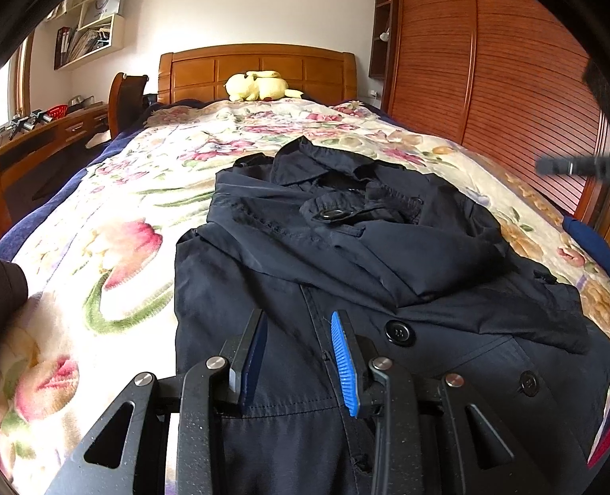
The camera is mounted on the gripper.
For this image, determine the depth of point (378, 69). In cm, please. 136.8 cm
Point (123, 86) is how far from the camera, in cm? 64.9 cm
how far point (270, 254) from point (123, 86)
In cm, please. 110.3 cm
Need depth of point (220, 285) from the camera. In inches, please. 6.9 in
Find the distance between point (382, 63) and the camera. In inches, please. 51.4 in
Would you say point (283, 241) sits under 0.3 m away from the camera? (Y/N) Y
